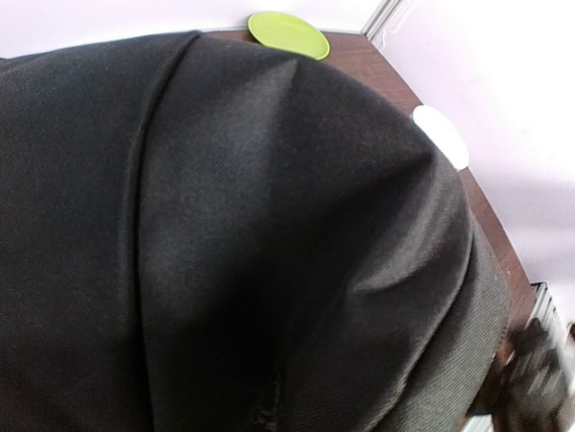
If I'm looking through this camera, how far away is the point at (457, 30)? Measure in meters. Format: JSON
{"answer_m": 0.485}

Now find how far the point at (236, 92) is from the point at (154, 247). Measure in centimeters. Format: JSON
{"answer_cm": 4.8}

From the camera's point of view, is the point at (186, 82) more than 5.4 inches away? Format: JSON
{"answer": false}

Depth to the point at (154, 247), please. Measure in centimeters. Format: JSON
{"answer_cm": 7.7}

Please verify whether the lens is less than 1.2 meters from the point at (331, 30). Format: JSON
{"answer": true}

